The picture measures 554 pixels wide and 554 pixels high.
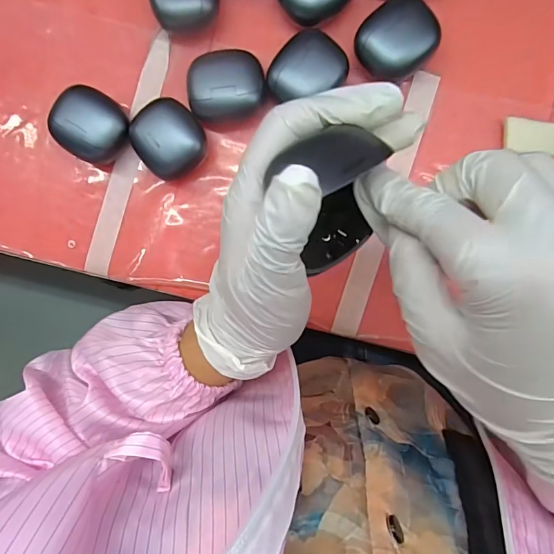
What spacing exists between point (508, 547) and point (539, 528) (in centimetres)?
2.8

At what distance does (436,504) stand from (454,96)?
27.6 cm

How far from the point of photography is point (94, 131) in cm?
30.9

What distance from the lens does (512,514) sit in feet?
0.644

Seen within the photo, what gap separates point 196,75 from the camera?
11.94 inches

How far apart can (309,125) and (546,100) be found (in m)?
0.241

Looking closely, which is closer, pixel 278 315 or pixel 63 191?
pixel 278 315

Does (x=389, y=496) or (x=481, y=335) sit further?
(x=389, y=496)

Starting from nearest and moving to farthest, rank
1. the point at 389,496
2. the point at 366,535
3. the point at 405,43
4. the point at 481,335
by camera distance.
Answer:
1. the point at 481,335
2. the point at 366,535
3. the point at 389,496
4. the point at 405,43

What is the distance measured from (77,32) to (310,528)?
1.239 feet

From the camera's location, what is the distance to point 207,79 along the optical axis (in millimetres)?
298

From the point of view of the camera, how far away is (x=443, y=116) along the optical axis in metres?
0.316

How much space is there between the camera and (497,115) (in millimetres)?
315

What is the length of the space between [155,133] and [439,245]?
8.99 inches

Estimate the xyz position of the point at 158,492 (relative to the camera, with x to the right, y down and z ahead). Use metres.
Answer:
(-0.053, 0.096, 0.186)

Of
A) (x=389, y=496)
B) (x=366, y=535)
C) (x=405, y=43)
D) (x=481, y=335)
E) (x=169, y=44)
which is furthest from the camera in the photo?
(x=169, y=44)

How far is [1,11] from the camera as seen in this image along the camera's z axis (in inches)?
13.18

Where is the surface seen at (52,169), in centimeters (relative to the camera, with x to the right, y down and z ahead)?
(-18.2, -8.7, 33.7)

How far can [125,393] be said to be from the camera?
0.731 ft

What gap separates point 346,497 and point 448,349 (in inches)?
3.23

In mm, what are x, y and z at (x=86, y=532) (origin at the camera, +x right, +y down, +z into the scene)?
(-71, 95, 155)

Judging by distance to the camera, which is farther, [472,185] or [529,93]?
[529,93]

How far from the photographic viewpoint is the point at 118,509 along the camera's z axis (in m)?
0.176
